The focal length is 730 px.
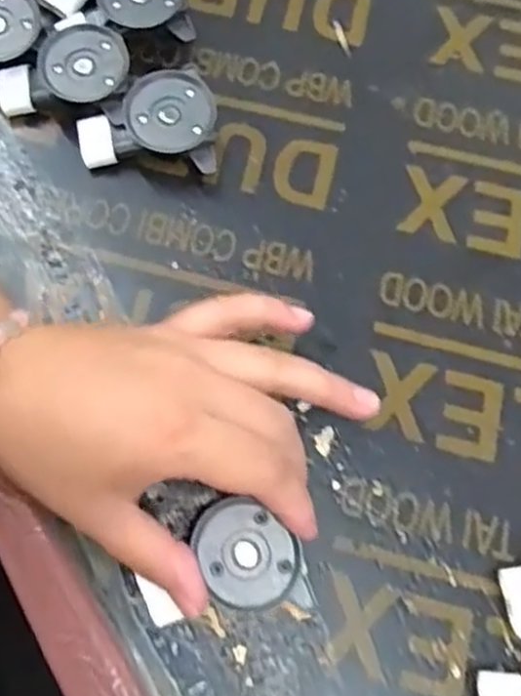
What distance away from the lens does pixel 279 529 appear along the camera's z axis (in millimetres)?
309

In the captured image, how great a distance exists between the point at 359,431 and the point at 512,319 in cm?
9.1

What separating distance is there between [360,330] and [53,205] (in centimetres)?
16.1

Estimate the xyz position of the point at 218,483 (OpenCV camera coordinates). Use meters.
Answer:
(-0.017, 0.048, 0.273)

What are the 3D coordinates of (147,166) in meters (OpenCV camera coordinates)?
(-0.057, -0.093, 0.362)

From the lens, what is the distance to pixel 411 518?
1.126ft

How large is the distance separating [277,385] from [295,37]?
20.0 cm

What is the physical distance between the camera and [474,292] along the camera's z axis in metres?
0.37

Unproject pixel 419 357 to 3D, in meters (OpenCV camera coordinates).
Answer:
(0.071, 0.003, 0.362)

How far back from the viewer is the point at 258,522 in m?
0.31

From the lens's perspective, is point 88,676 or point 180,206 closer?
point 88,676

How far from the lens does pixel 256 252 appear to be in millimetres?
360

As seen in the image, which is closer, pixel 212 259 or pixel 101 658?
pixel 101 658

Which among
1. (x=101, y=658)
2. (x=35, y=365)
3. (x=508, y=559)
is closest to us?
(x=35, y=365)

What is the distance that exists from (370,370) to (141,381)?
0.13m

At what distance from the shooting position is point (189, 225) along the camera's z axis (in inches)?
14.08

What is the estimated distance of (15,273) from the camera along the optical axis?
1.123 ft

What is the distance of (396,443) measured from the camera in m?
0.35

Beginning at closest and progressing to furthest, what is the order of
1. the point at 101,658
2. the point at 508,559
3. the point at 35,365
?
the point at 35,365, the point at 101,658, the point at 508,559

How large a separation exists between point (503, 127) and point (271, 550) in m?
0.24

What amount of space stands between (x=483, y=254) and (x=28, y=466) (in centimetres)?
23.7

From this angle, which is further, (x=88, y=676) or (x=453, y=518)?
(x=453, y=518)

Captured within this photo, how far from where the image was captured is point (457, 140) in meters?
0.39
